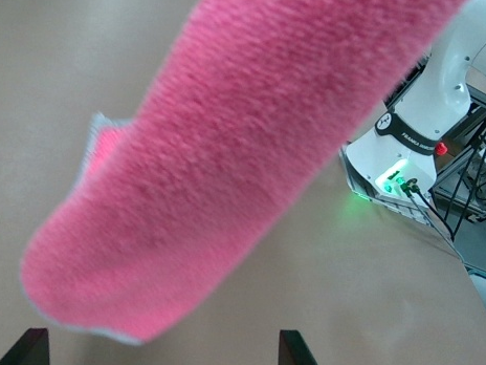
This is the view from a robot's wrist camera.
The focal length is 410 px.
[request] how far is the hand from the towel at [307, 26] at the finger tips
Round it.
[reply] My estimate: 14 cm.
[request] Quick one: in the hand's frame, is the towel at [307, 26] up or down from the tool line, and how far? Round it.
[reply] Move 12 cm up.
